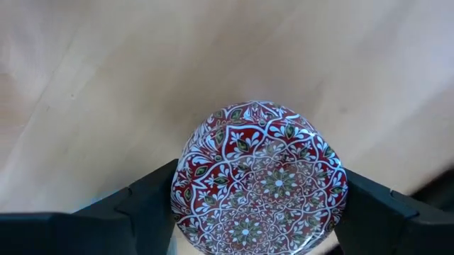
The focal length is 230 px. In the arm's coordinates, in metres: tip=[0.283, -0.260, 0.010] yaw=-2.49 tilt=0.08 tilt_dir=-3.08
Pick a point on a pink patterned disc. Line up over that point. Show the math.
Pink patterned disc: pixel (259, 184)
Going straight down, the gripper lands at: (250, 169)
Offset right in the picture ~ -0.002 m
Offset up in the picture ~ 0.013 m, ignoring height (the point only appears below the landing spot because of the viewpoint)
Picture right, in the arm's axes = (cos(yaw), sin(yaw)) = (cos(-2.49), sin(-2.49)) = (-0.795, -0.606)
Picture up, in the arm's axes = (-sin(yaw), cos(yaw)) = (0.606, -0.795)
Move = offset right * picture right + offset up * picture up = -0.002 * (-0.795, -0.606) + 0.013 * (0.606, -0.795) = (0.009, -0.009) m
Goal = tip + move = (0.283, -0.260) + (0.009, -0.009) = (0.292, -0.269) m
Distance to move = sqrt(0.009**2 + (-0.009)**2) = 0.013 m
Lined up before moving (within 0.02 m)? 0.013 < 0.02, so yes
